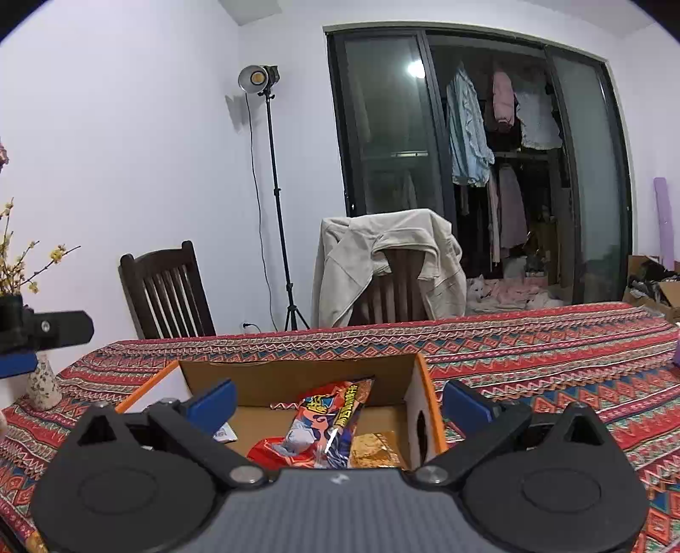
Question: Of the two, the spot at pixel column 511, row 132 and the spot at pixel column 274, row 96, which one is farther back?
Answer: The spot at pixel column 511, row 132

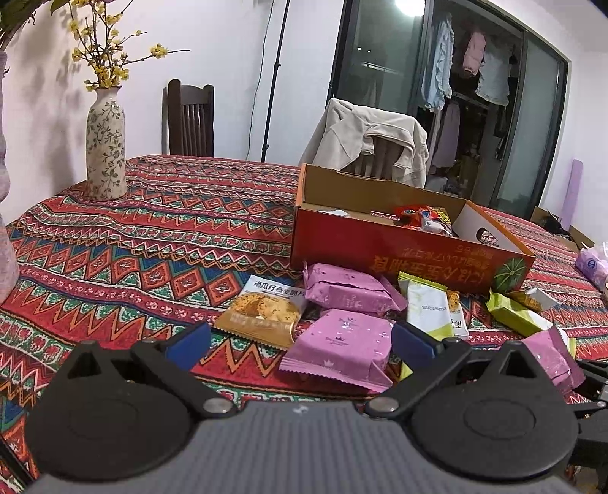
Question: Of the two, the spot at pixel column 129, row 315 and the spot at pixel column 474, row 372, which one is farther back?
Answer: The spot at pixel column 129, row 315

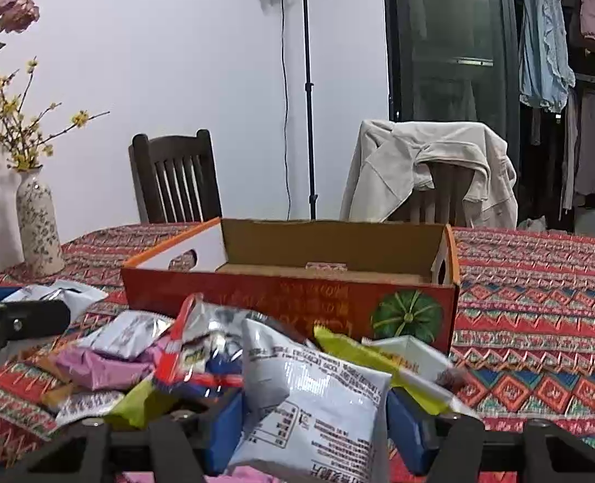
Question: Of the two, the spot at pixel column 545, row 191 and the spot at pixel column 181, row 68, which one is farther back?
Answer: The spot at pixel column 545, row 191

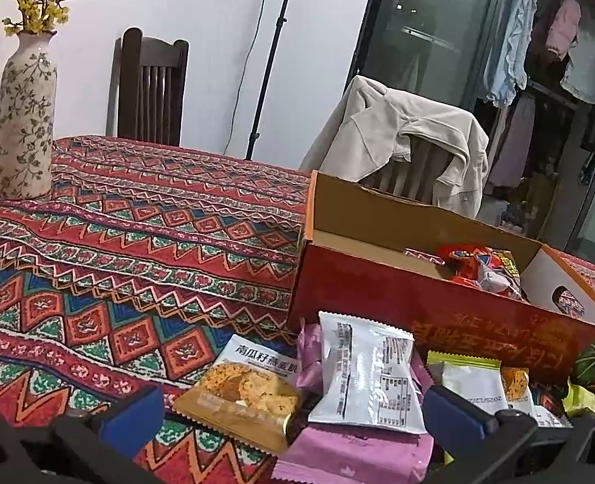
Question: Of the two, the spot at pixel column 478, row 24 and the spot at pixel column 240, row 409, which one is farther back?
Answer: The spot at pixel column 478, row 24

